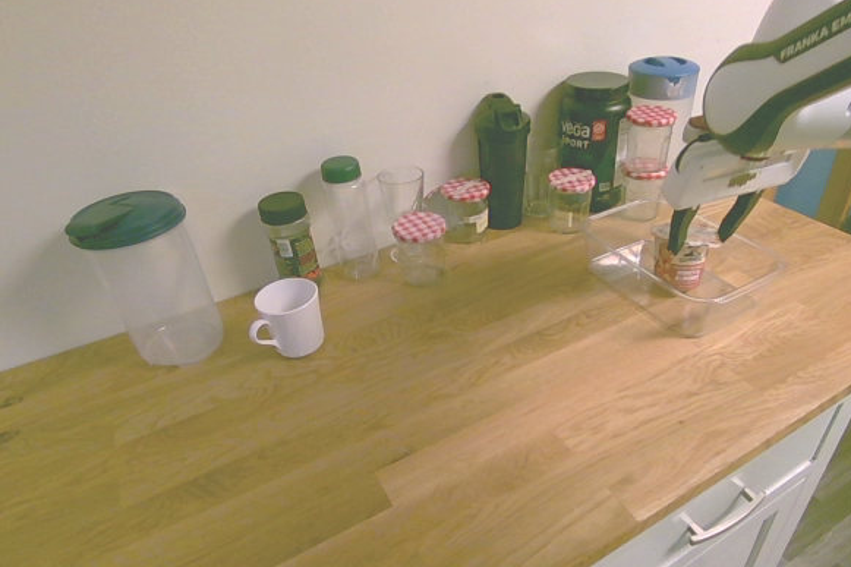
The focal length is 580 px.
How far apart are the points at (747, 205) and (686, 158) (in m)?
0.169
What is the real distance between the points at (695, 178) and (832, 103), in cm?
17.9
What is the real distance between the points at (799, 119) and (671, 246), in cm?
30.7
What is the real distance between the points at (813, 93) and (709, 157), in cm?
20.9
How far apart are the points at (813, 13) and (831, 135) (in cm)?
12.2
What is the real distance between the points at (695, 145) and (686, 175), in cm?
3.4
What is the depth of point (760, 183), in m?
0.745
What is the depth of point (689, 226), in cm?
76.7
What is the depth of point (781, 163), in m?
0.730
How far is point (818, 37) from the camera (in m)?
0.447
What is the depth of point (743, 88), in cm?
51.5
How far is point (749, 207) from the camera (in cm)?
78.8
